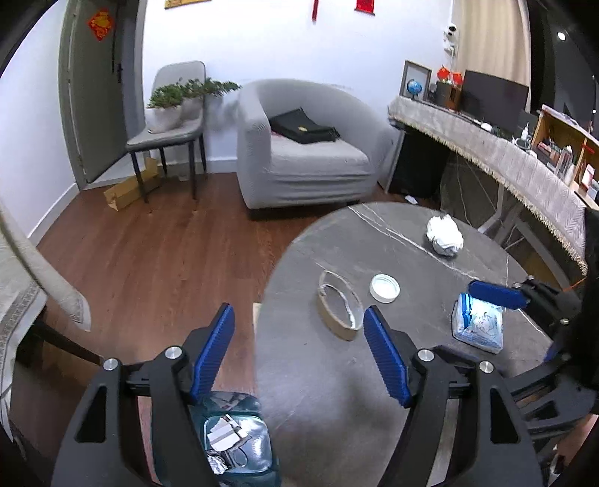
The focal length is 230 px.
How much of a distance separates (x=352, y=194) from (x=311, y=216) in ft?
0.808

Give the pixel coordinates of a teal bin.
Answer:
(232, 441)

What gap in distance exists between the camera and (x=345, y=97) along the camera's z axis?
108.5 centimetres

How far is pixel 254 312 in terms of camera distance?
2.503ft

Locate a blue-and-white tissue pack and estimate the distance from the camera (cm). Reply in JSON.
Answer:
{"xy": [477, 326], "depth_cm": 17.5}

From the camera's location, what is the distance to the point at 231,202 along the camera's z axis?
124.5cm

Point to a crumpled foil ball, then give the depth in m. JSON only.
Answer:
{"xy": [444, 235], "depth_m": 0.260}

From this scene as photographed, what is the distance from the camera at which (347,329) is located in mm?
174

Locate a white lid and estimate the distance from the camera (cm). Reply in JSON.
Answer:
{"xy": [384, 287], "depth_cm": 22.0}

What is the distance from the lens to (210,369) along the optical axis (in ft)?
0.255

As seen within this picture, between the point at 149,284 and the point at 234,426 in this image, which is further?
the point at 149,284

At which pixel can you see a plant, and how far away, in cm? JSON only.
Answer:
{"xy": [168, 127], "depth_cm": 94.9}

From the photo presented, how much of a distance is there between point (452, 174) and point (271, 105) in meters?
1.339

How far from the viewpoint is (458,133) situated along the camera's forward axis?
0.835m

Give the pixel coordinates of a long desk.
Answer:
(505, 160)

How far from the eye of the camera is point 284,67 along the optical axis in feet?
3.574

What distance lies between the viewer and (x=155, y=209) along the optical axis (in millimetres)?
1151

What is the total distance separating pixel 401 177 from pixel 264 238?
106.7 centimetres

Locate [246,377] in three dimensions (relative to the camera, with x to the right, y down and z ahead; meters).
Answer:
(-0.152, 0.383, 0.593)

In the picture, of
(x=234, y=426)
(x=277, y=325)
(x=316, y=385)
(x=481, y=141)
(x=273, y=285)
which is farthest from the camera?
(x=481, y=141)

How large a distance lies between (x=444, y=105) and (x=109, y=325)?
7.379 ft

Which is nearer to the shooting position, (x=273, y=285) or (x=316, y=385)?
(x=316, y=385)

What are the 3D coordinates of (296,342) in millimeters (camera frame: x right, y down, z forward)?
(-1, 78, 178)
